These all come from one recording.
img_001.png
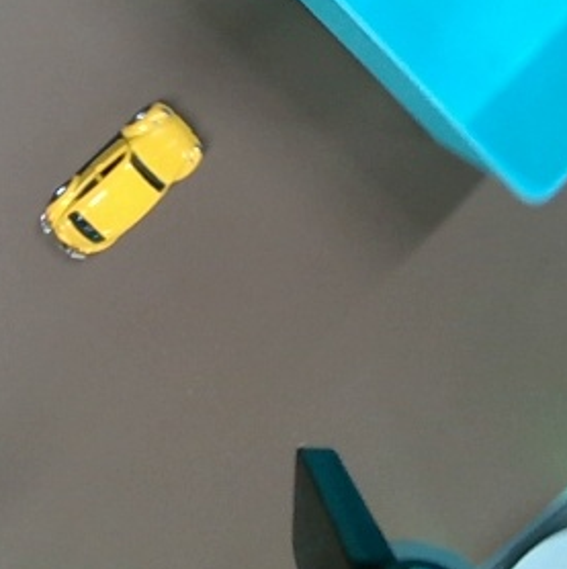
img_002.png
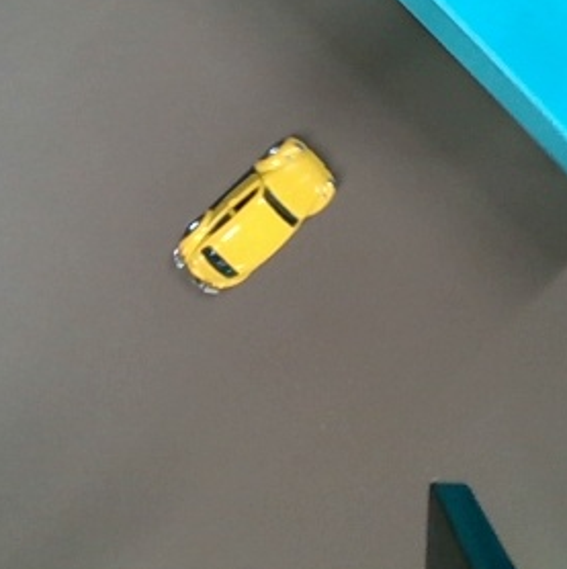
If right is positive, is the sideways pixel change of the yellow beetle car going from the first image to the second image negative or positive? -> positive
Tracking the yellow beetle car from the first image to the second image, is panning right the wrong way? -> no
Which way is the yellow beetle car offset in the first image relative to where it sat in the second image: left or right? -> left
